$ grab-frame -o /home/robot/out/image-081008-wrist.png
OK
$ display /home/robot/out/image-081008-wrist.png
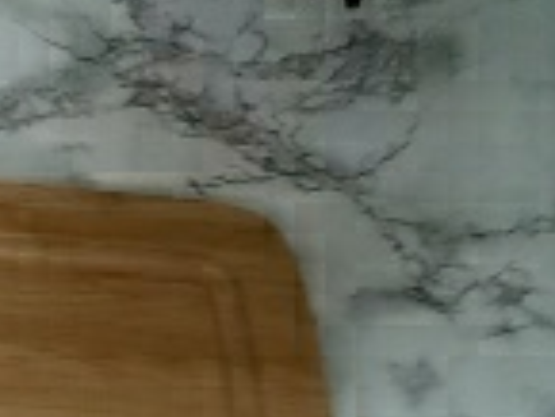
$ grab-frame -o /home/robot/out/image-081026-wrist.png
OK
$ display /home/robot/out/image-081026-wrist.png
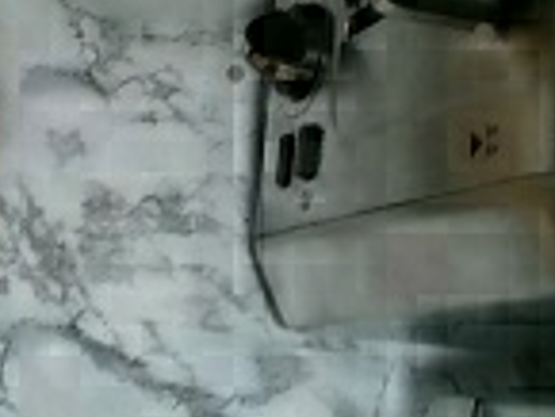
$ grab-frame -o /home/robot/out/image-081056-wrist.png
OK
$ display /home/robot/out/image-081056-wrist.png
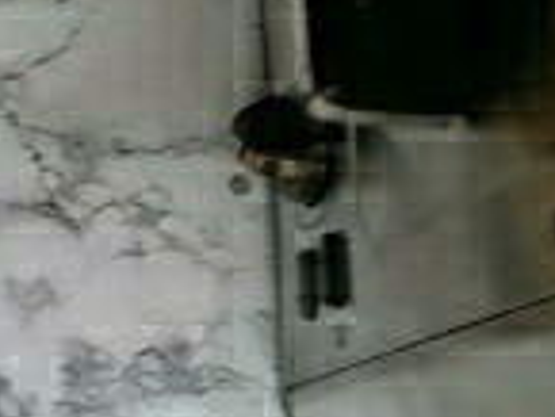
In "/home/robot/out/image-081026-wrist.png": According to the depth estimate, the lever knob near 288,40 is thirty-four centimetres from the camera.
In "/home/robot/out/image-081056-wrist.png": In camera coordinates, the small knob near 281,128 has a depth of twenty-six centimetres.
